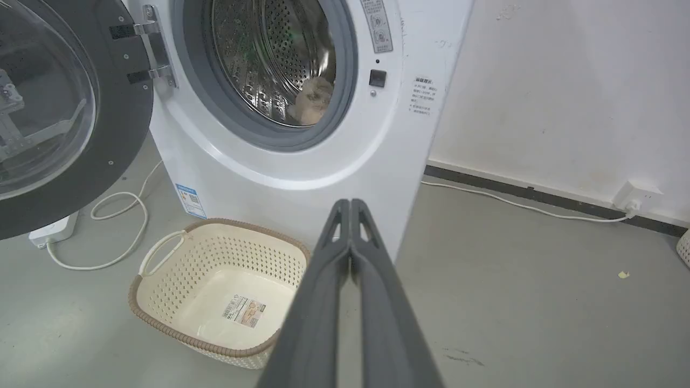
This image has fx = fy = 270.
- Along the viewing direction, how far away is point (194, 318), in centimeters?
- 56.3 cm
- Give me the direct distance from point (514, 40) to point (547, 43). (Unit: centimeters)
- 8.2 cm
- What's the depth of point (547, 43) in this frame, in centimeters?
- 67.3 cm
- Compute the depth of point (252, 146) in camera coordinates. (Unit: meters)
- 0.540 m
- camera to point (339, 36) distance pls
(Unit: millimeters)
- 355 mm
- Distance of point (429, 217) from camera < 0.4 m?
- no
